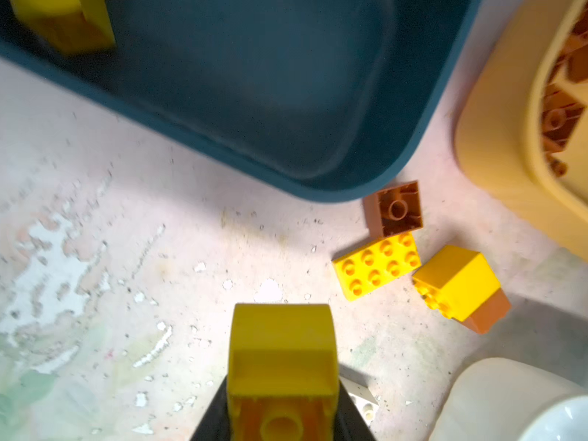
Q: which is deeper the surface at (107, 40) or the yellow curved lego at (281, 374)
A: the surface at (107, 40)
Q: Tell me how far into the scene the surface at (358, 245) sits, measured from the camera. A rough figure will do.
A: ~20 centimetres
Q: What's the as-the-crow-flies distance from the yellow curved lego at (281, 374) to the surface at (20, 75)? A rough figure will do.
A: ~22 centimetres
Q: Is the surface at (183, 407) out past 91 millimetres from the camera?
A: yes
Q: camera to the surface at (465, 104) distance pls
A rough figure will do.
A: ~20 centimetres
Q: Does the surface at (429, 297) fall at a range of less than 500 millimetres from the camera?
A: yes
